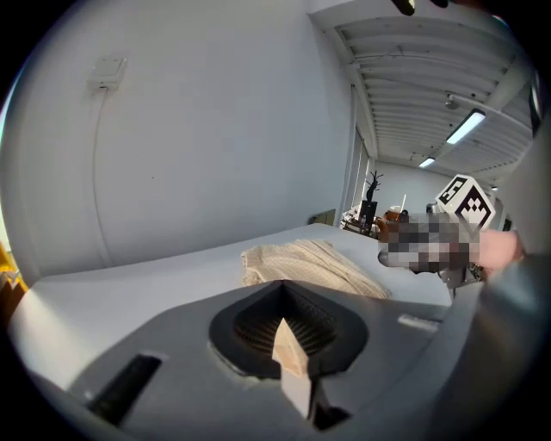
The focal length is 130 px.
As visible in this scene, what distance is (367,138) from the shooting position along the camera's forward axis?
8.233ft

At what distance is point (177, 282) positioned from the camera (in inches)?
8.63

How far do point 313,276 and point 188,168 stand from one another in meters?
0.405

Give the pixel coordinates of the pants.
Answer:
[306,265]

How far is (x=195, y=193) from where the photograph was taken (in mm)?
341

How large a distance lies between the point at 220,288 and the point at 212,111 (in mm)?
486

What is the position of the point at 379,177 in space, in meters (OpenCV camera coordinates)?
(3.677, -1.499, 3.960)

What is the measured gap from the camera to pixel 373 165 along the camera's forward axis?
3.874 meters

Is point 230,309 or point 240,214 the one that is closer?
point 230,309

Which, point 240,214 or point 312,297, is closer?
point 312,297

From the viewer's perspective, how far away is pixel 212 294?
0.212 meters

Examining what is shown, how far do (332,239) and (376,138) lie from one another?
12.907 feet

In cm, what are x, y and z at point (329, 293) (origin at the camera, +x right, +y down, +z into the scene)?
(3.4, 5.1, 7.8)

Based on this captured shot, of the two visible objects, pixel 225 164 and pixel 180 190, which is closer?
pixel 180 190

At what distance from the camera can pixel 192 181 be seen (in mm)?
327

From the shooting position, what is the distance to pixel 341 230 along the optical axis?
609 millimetres

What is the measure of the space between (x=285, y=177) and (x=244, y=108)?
354 millimetres

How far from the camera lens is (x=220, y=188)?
1.305ft
